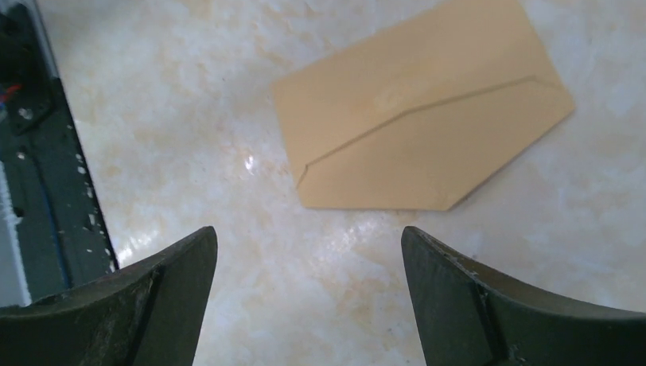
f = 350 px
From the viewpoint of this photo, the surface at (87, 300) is 2.8 inches away.
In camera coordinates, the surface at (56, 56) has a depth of 17.6 inches.
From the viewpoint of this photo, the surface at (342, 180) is 11.6 inches away.
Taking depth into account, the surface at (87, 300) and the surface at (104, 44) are 18.1 inches apart.
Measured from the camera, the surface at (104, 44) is 16.6 inches away.
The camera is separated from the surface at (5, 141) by 17.2 inches.
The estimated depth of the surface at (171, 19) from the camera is 15.4 inches.
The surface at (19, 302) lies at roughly 15.0 inches from the camera.
